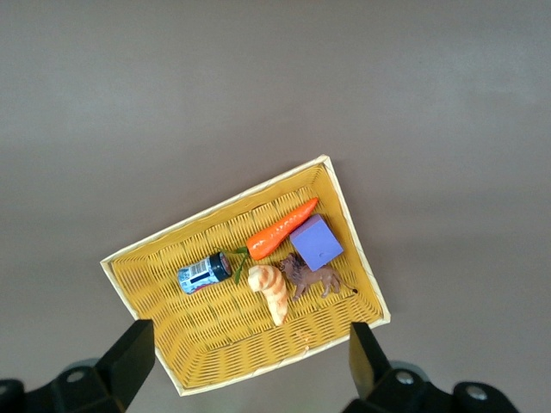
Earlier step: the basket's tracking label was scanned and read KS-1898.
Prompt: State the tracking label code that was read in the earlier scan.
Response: KS-1898

Prompt: Say the depth of the yellow basket near (x=214, y=211). No need to be exact.
Response: 50 cm

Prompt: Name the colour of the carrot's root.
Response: Orange

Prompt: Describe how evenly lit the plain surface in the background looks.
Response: Fairly even, soft lighting

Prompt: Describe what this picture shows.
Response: A yellow woven basket on a grey surface holds a carrot, a purple-blue block, a small can, a croissant-like item and a brown toy animal, with dark gripper fingers at the bottom edge.

